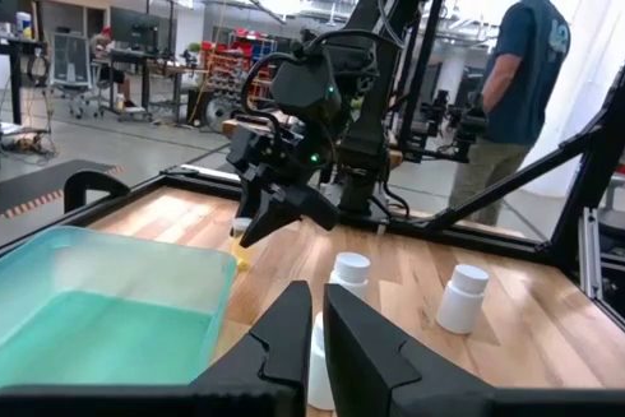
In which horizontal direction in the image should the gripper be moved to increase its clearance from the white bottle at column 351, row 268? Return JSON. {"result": "left"}
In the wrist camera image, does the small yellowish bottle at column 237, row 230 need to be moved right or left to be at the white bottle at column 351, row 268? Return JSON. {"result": "right"}
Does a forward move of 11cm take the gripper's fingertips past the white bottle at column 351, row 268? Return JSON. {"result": false}
